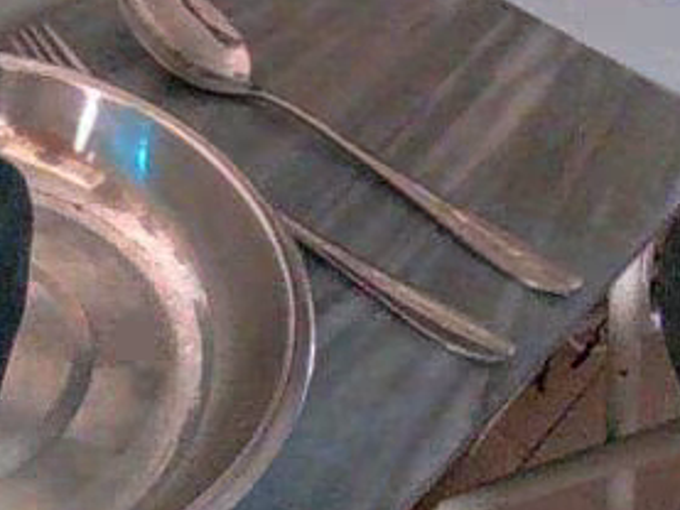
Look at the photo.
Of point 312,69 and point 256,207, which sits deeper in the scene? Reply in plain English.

Point 312,69.

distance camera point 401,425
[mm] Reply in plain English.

The camera is 251mm from point 401,425.

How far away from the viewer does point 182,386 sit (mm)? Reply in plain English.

Roughly 227mm.

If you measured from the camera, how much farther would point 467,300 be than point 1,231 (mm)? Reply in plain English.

I'd say 209mm.

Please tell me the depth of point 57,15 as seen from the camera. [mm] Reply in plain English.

339mm or so.

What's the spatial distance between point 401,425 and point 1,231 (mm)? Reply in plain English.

Estimated: 177mm.

